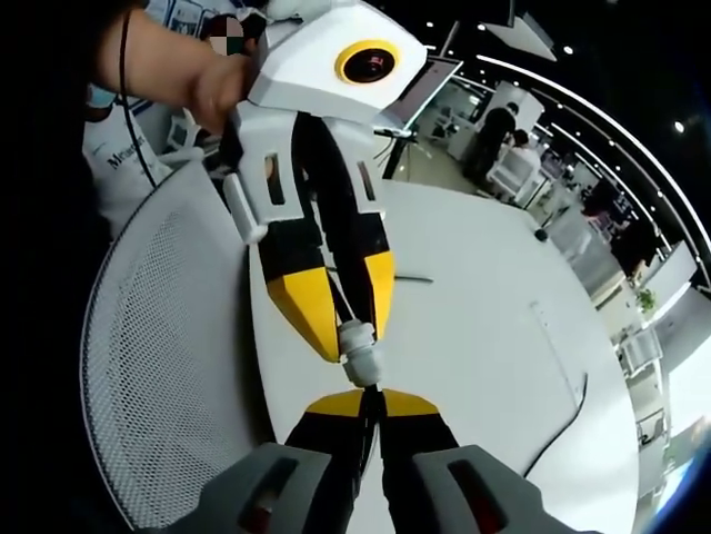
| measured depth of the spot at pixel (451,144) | 3372 millimeters |
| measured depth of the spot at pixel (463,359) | 323 millimeters |
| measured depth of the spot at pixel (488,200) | 792 millimeters |
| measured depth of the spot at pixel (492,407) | 282 millimeters |
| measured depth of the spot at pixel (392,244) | 438 millimeters |
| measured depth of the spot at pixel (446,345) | 331 millimeters |
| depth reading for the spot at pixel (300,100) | 88 millimeters |
